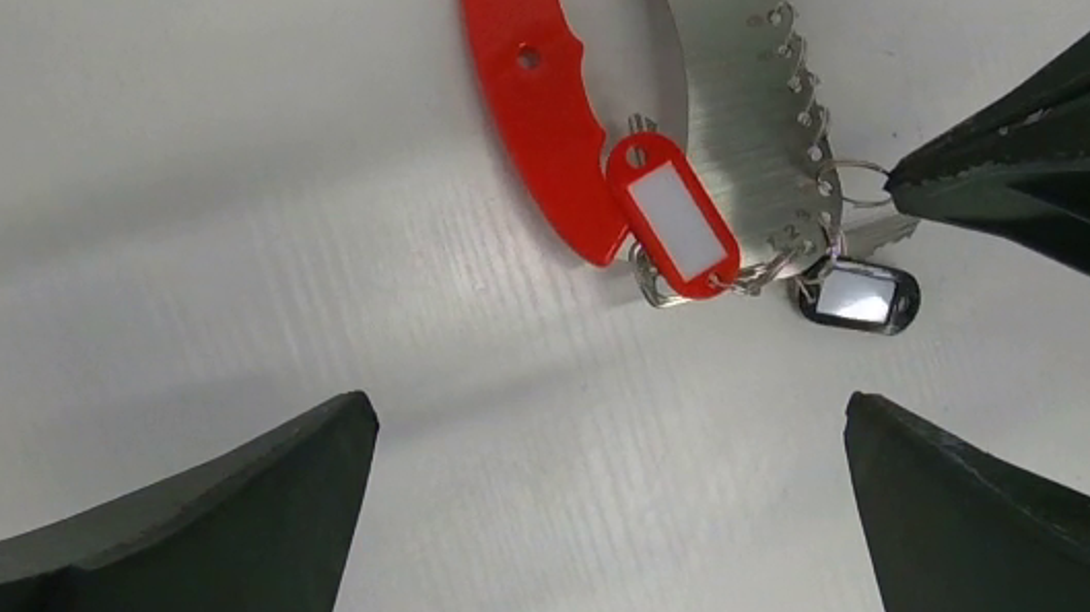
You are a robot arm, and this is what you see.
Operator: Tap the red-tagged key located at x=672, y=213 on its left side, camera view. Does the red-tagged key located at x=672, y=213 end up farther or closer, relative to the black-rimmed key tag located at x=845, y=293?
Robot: closer
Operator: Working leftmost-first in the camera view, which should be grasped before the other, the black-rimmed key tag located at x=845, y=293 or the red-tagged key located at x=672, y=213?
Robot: the red-tagged key
